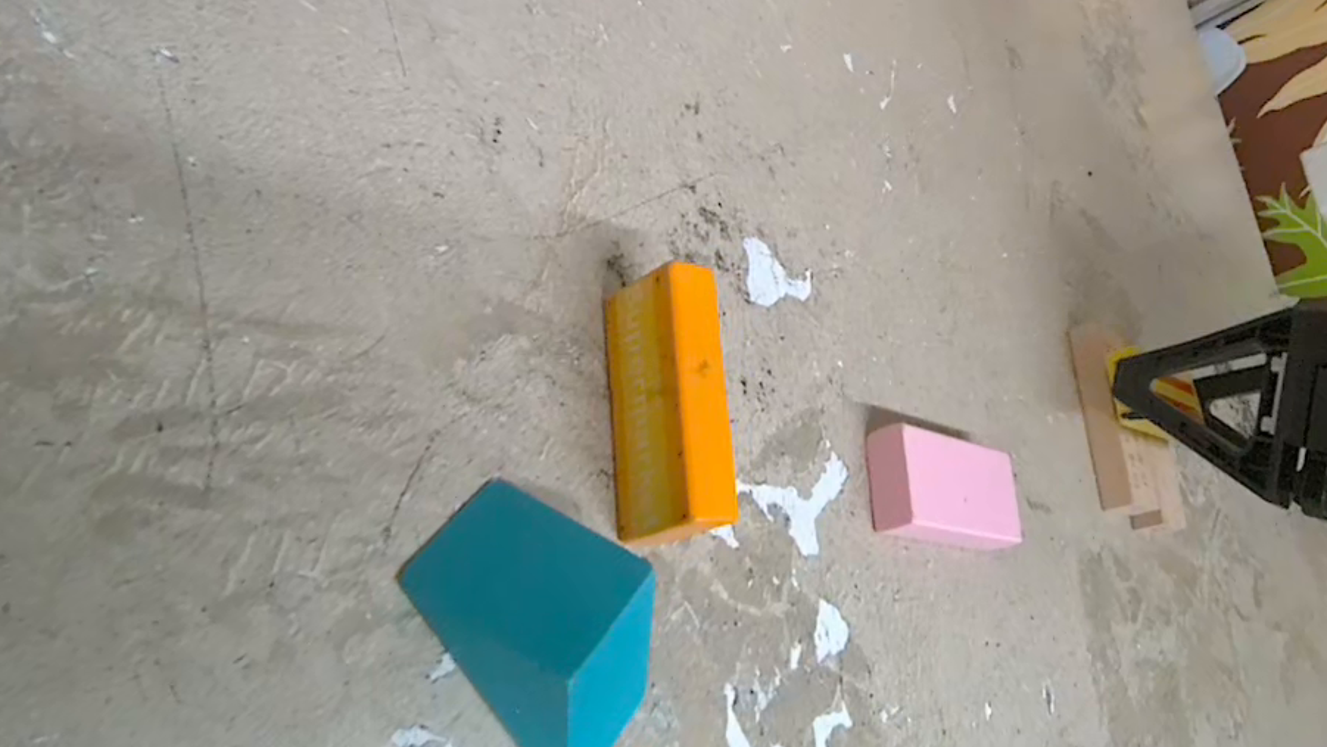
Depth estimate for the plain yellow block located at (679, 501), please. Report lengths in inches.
8.7 in
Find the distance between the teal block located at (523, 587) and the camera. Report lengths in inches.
7.7 in
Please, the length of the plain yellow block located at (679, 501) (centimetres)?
5.8 cm
